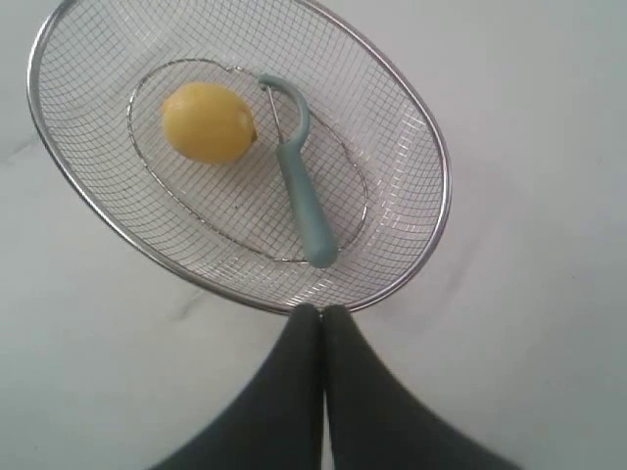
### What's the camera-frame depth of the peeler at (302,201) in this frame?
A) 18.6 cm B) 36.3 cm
B

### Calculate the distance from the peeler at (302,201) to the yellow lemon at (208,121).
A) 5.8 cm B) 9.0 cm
B

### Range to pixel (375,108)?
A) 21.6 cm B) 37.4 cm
B

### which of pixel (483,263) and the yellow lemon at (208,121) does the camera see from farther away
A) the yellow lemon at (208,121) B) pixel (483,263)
B

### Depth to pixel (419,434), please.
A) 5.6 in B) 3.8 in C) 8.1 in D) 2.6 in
D

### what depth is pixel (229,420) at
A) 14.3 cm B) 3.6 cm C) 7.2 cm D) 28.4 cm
C

